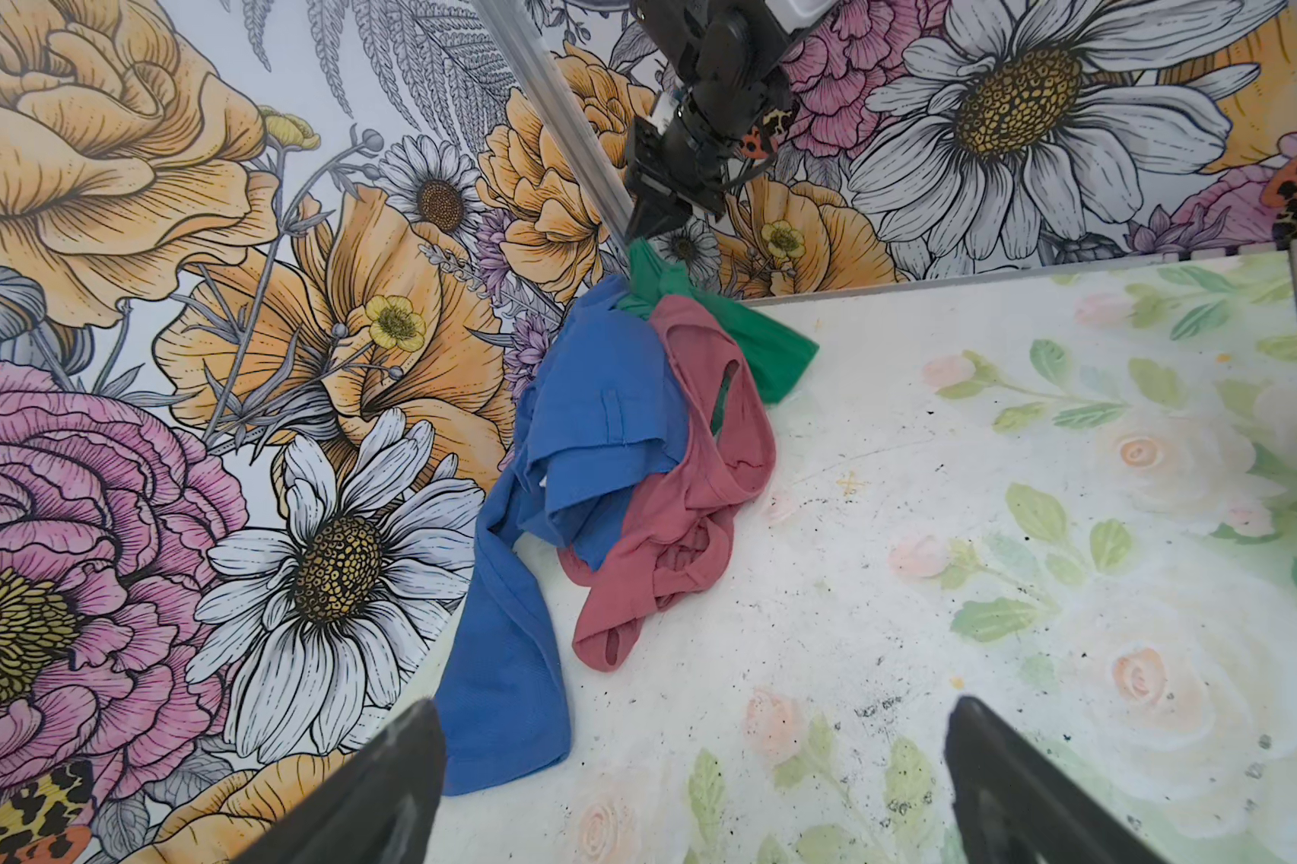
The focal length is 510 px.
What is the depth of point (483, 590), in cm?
57.0
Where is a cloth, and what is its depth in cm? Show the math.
Position in the image: (667, 559)
Edge pixels: (604, 670), (733, 340)
Span in pixels = √((733 - 604)² + (670 - 340)²) = 354 px
Actual span ≈ 32.1 cm
Depth = focal length · actual span / span in pixels = 510 · 32.1 / 354 = 46.2 cm
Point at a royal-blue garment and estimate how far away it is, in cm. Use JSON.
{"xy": [602, 432], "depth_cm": 45.1}
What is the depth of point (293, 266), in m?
0.496
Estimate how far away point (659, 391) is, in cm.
47.6
